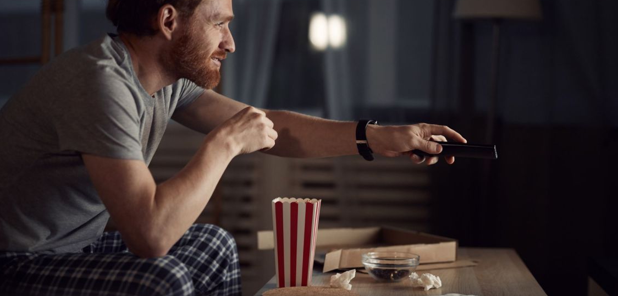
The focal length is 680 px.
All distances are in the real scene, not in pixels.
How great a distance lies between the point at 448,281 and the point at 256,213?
5.78 feet

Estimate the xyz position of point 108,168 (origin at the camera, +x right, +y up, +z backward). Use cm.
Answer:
(-31, -3, -106)

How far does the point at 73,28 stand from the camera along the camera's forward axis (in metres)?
3.21

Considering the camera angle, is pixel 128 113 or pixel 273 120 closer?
pixel 128 113

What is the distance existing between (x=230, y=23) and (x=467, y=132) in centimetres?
113

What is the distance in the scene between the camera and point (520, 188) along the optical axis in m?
2.82

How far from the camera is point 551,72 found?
277 centimetres

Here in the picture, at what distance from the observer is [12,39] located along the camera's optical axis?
3221 mm

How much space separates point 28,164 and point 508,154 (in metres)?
2.10

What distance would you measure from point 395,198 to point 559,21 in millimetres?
992

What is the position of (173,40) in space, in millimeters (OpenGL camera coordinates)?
(-272, 214, -1357)

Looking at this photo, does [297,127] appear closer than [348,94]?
Yes

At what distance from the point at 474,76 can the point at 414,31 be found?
32 cm

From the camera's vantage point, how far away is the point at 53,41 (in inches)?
122

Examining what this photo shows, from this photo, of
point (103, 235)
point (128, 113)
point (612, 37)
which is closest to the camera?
point (128, 113)

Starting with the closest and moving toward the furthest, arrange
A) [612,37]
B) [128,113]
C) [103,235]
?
[128,113], [103,235], [612,37]

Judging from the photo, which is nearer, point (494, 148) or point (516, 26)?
point (494, 148)

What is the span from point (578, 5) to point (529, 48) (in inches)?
9.8

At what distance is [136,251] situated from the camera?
109 centimetres

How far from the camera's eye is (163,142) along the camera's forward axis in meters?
3.05

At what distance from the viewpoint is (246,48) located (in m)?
3.01

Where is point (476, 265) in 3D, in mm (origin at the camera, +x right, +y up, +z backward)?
(368, -258, -1485)

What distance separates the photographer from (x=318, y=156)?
1614mm
